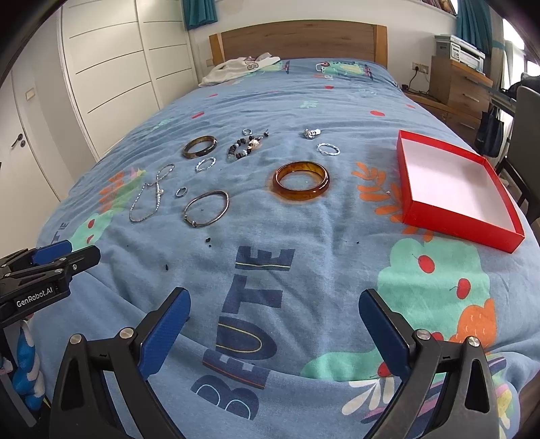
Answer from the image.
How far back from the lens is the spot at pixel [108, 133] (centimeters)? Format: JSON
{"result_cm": 89.2}

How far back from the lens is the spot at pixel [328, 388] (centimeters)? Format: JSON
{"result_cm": 13.1}

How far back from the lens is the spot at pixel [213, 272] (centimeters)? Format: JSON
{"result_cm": 20.7}

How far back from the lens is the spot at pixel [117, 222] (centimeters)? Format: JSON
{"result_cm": 28.1}

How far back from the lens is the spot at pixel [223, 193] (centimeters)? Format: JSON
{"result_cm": 28.2}

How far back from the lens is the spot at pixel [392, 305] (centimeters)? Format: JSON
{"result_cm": 15.5}

